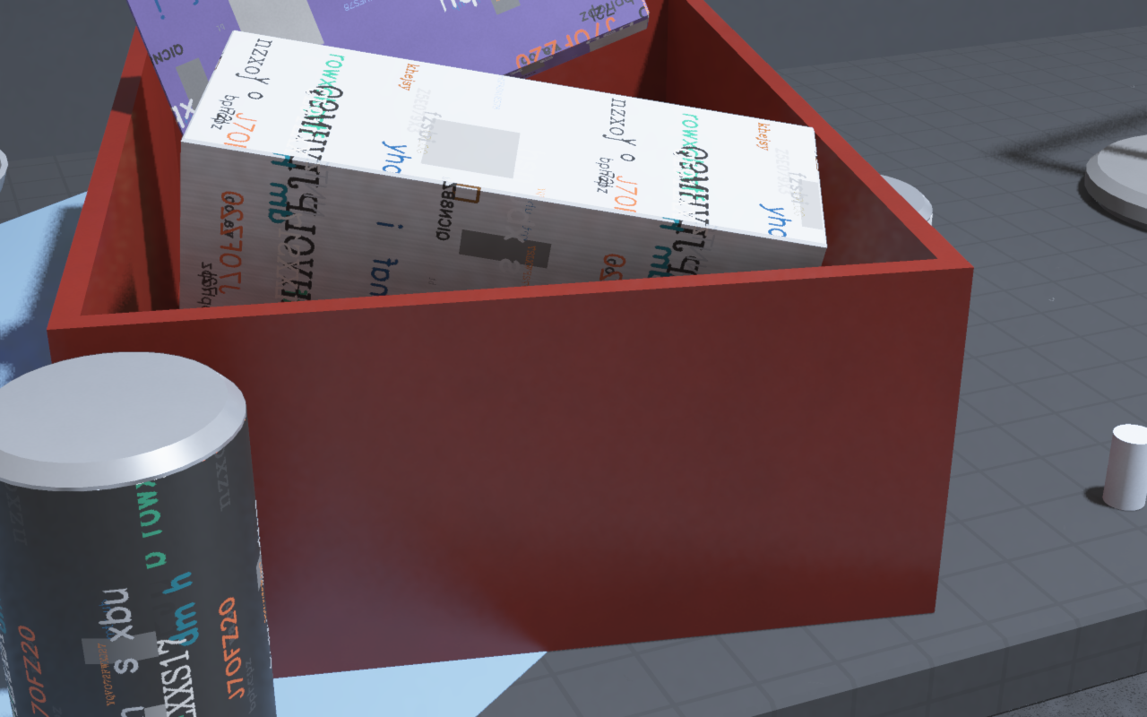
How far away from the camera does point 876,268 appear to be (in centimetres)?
47.3

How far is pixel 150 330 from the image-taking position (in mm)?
440

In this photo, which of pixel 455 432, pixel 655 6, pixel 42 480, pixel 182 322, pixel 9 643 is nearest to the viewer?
pixel 42 480

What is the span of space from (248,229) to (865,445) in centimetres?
19.7

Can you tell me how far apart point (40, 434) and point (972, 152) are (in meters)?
0.680

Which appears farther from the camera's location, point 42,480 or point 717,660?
point 717,660

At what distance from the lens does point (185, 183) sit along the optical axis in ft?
1.579

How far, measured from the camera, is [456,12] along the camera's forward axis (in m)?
0.590

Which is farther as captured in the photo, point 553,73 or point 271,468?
point 553,73

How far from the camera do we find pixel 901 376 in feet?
1.594

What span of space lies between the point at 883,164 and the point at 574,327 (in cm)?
50.6

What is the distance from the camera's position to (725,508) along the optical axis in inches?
19.51

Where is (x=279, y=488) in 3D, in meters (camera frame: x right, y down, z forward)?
(-0.084, 0.037, 0.467)

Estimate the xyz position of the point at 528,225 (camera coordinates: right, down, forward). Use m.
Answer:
(-0.013, -0.039, 0.484)

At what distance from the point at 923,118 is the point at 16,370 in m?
0.569

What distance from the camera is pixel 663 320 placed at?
1.525ft

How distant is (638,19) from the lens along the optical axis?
1.934 ft
